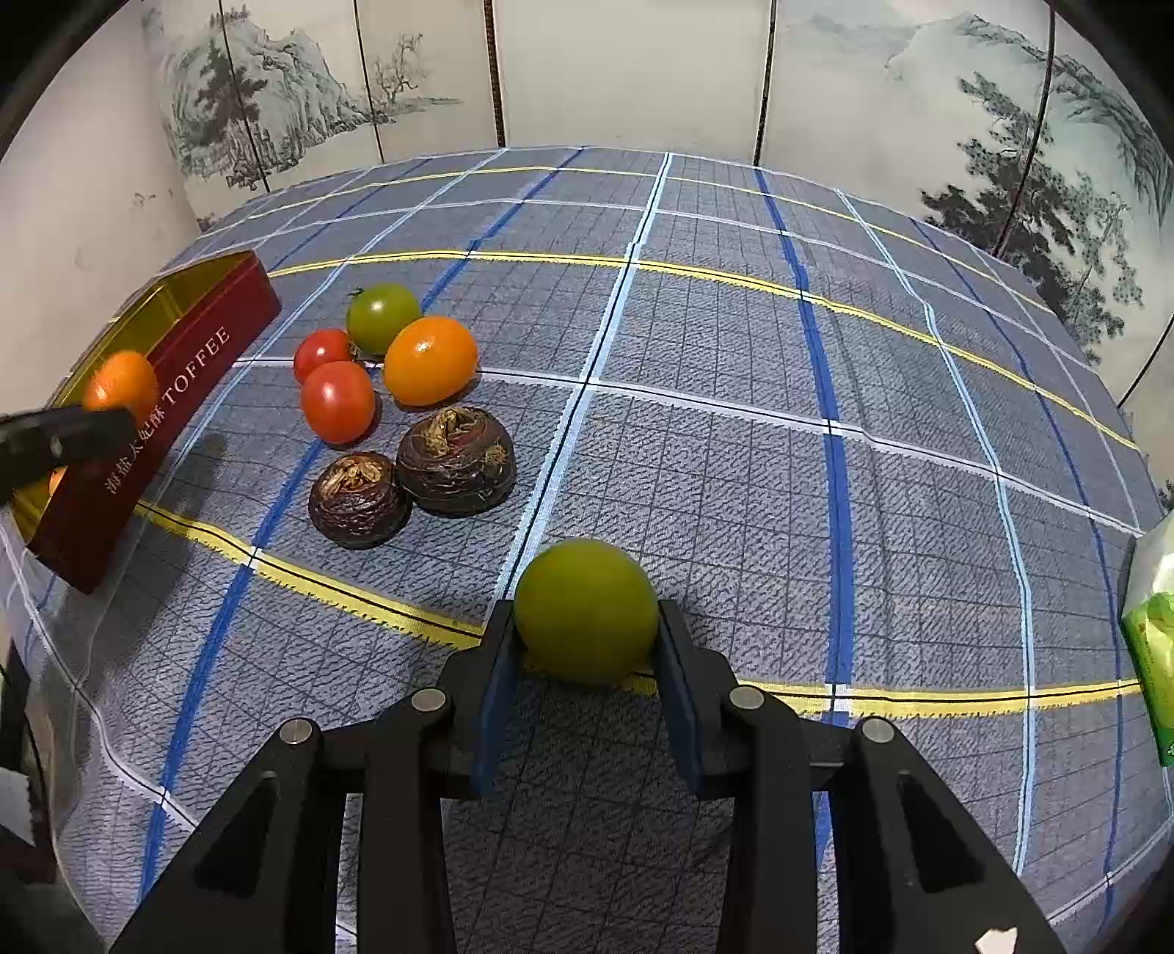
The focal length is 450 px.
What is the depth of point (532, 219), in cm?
28.5
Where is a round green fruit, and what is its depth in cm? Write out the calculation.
Pixel: (585, 601)
Opposite edges: (513, 610), (657, 610)
Size in the image = 657 - 513 = 144 px
Real size ~ 3.4 cm
Distance = focal length * real size / size in the image = 450 * 3.4 / 144 = 10.6 cm
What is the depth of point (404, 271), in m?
0.25
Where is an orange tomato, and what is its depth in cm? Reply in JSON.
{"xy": [430, 362], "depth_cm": 15.8}
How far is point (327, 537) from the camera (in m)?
0.14
